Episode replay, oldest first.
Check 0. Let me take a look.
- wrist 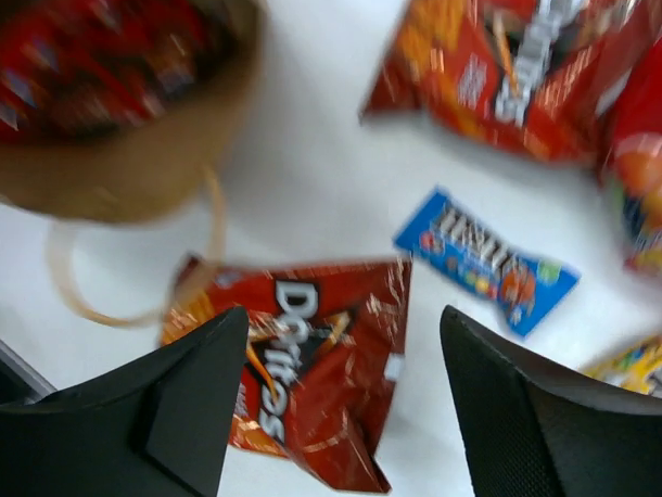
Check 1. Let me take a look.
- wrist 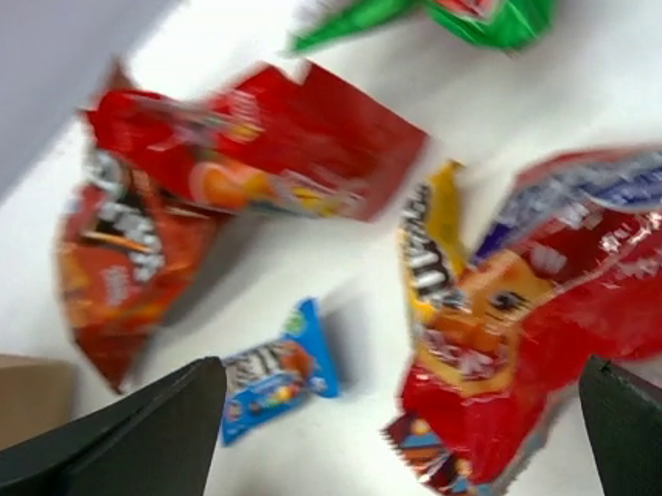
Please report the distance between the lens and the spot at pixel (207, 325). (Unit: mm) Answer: Roughly 497 mm.
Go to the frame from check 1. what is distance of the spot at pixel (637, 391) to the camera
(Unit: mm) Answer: Roughly 108 mm.
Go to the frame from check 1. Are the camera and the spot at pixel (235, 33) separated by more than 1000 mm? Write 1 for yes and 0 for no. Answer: 0
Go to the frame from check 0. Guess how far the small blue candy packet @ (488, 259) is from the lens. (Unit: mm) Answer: Roughly 344 mm.
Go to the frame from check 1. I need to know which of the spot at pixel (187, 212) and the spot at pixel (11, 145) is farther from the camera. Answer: The spot at pixel (11, 145).
